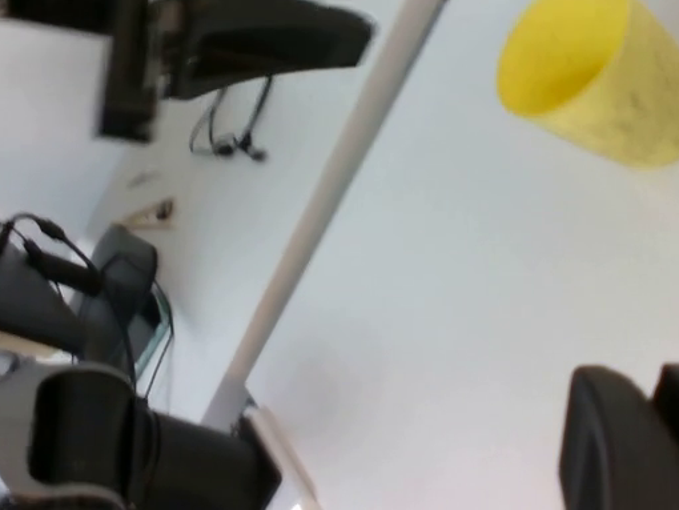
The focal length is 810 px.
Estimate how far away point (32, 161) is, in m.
1.376
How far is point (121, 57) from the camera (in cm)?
26.6
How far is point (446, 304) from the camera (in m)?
0.511
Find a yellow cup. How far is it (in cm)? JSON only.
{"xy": [635, 104], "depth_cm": 37.1}
